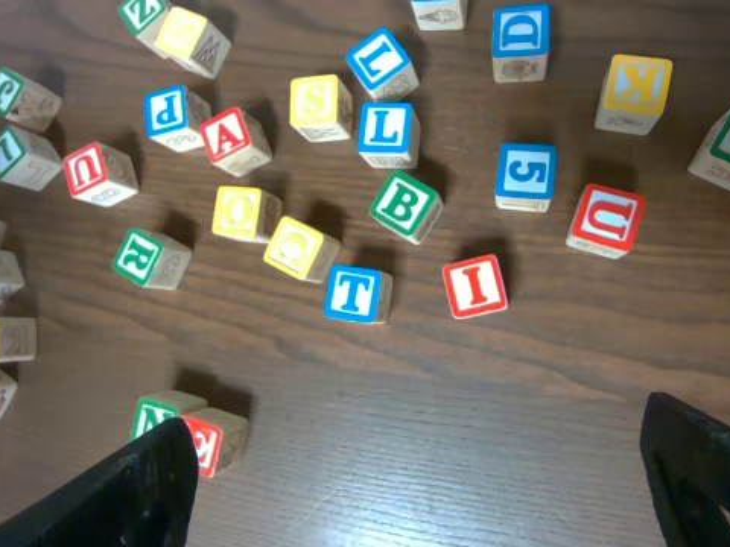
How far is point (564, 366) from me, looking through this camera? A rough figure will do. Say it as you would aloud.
twenty-seven centimetres
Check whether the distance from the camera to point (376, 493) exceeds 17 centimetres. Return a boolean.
true
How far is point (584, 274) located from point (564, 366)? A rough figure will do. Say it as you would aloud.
five centimetres
